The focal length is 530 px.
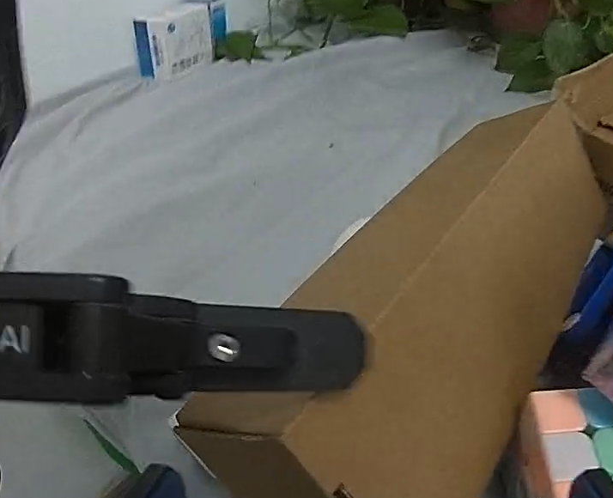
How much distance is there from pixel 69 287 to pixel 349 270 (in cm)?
11.3

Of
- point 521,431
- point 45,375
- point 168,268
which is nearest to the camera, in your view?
point 45,375

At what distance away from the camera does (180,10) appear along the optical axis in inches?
23.43

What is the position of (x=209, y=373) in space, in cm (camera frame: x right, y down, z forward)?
(-1.9, 2.4, 10.0)

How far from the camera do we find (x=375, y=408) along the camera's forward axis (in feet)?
0.436

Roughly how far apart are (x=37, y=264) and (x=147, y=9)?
413mm

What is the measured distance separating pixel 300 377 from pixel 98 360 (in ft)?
0.155

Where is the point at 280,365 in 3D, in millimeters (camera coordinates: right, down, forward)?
(-6, 24, 108)

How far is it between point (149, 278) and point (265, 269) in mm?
72

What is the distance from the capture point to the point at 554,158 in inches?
9.42

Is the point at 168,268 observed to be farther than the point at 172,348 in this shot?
Yes

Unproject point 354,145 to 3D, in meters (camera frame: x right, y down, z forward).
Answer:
(0.037, -0.084, 0.422)

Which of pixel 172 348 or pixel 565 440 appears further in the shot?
pixel 565 440

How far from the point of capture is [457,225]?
0.174m

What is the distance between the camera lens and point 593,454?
5.47 inches

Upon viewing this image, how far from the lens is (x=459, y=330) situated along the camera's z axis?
162mm

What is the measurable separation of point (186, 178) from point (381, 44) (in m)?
0.346

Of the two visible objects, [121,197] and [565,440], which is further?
[121,197]

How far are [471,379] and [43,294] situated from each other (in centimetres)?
13.2

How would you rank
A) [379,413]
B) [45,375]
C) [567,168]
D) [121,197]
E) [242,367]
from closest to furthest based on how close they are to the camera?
[45,375] → [242,367] → [379,413] → [567,168] → [121,197]

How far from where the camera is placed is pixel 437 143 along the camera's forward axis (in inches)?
16.40

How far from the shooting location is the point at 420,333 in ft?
0.492

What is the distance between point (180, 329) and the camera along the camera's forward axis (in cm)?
9.4
